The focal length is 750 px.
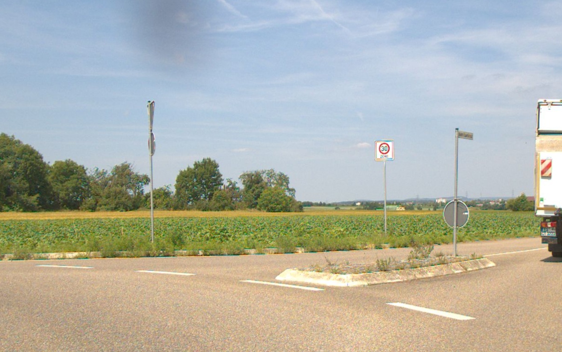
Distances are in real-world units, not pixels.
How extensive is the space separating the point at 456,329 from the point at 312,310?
1969mm

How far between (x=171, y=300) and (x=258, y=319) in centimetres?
205

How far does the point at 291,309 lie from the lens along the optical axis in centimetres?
952

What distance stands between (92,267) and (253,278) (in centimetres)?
443

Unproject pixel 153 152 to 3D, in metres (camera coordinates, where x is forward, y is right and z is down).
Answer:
(20.04, -3.39, -0.59)

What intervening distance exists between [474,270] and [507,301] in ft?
16.3

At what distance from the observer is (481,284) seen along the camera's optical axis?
1237 cm

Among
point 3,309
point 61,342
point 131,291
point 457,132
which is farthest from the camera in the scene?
point 457,132

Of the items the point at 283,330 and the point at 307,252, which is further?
the point at 307,252

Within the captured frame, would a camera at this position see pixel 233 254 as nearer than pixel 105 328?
No

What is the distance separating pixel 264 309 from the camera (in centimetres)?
940

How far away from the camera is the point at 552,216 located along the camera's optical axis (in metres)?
17.2

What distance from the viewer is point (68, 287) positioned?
11731 millimetres

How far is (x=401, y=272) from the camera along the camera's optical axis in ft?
43.5

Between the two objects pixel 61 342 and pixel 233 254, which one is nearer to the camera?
pixel 61 342

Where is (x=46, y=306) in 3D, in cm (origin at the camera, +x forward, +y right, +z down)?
(951, -294, 156)

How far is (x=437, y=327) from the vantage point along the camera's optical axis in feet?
27.0

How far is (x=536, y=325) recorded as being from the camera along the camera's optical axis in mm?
8341

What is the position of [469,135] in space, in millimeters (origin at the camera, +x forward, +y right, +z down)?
(16850, 4275, -880)

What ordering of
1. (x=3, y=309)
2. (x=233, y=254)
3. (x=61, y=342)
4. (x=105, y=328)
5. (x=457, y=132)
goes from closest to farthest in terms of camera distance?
(x=61, y=342), (x=105, y=328), (x=3, y=309), (x=457, y=132), (x=233, y=254)

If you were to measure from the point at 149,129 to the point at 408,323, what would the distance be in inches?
508

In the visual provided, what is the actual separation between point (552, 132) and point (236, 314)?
37.8 feet

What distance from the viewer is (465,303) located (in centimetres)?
1021
